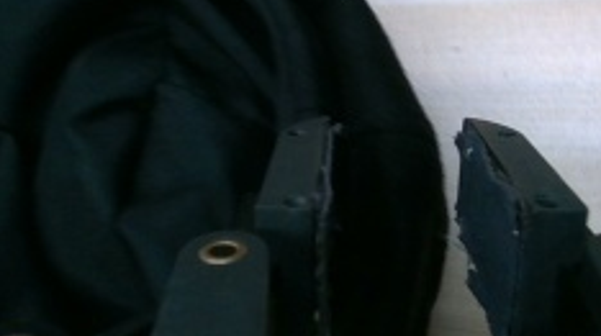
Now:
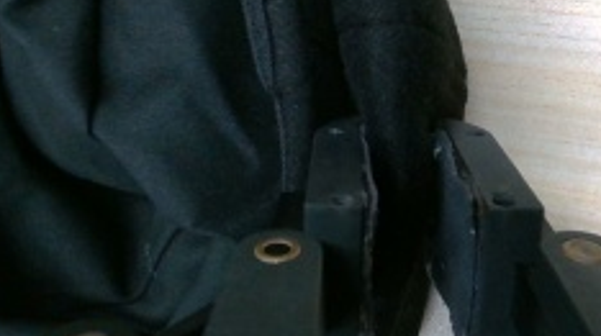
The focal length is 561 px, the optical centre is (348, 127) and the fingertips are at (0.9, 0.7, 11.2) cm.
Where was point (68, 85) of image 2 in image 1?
[104, 185]
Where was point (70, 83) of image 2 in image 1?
[107, 183]
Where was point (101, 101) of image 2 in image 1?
[129, 202]
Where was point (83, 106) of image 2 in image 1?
[113, 203]
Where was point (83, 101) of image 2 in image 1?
[114, 199]
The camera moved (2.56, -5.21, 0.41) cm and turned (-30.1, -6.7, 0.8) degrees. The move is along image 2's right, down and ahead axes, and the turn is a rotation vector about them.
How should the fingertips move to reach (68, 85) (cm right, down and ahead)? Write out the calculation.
Same point in image 1: (104, 185)
Lens distortion: small
Corrected for the turn = (104, 185) rotated by (30.1, 6.7, -0.8) degrees = (161, -118)
Disparity in y = -118 − 85 = -203 px
Pixels from centre = -118 − 127 = -245 px
Depth = (focal length × move down − pixels from centre × move ahead) / disparity = (561 × (-5.21) − (-245) × 0.41) / (-203) = (-2922.81 − (-100.45)) / (-203) = -2822.36 / (-203) = 13.9 cm
Right of the camera = (x − centre x) × depth / focal length = (68 − 348) × 13.9 / 561 = -6.9 cm
Down from the camera = (y − centre y) × depth / focal length = (85 − 127) × 13.9 / 561 = -1.0 cm
From the fingertips = (right, down, depth) − fingertips = (-6.9, -1.0, 13.9) − (0.9, 0.7, 11.2) = (-7.8, -1.7, 2.7) cm
Between the fingers? no
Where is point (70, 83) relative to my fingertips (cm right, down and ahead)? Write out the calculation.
Same point in image 1: (107, 183)
Lens distortion: small
Corrected for the turn = (107, 183) rotated by (30.1, 6.7, -0.8) degrees = (164, -120)
Disparity in y = -120 − 83 = -203 px
Pixels from centre = -120 − 127 = -247 px
Depth = (focal length × move down − pixels from centre × move ahead) / disparity = (561 × (-5.21) − (-247) × 0.41) / (-203) = (-2922.81 − (-101.27)) / (-203) = -2821.54 / (-203) = 13.9 cm
Right of the camera = (x − centre x) × depth / focal length = (70 − 348) × 13.9 / 561 = -6.9 cm
Down from the camera = (y − centre y) × depth / focal length = (83 − 127) × 13.9 / 561 = -1.1 cm
From the fingertips = (right, down, depth) − fingertips = (-6.9, -1.1, 13.9) − (0.9, 0.7, 11.2) = (-7.8, -1.8, 2.7) cm
Between the fingers? no
